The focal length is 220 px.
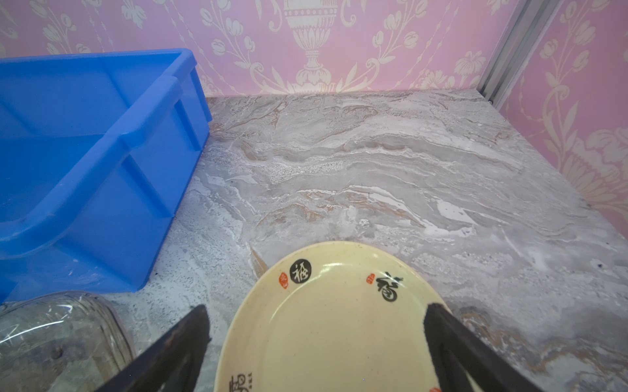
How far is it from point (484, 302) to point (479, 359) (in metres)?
0.129

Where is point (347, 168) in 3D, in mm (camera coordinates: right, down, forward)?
(40, -27, 265)

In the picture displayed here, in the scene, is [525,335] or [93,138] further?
[93,138]

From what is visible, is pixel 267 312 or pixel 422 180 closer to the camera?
pixel 267 312

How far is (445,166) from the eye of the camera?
26.2 cm

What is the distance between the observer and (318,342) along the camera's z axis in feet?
0.506

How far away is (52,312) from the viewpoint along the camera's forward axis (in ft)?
0.555

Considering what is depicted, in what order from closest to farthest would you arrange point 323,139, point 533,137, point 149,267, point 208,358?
point 208,358, point 149,267, point 323,139, point 533,137

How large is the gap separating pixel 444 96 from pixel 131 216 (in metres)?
0.440

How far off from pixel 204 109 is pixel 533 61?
0.496 m

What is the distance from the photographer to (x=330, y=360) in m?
0.147

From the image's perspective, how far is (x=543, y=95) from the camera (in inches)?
12.85

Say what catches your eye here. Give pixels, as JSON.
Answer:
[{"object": "glass plate", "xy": [58, 339]}]

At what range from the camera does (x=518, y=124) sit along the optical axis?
368 millimetres

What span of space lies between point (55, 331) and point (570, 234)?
0.429 metres

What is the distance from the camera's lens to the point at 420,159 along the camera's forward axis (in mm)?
271

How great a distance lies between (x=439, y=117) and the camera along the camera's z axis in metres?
0.328

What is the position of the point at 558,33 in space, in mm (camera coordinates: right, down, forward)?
(340, -206, 305)
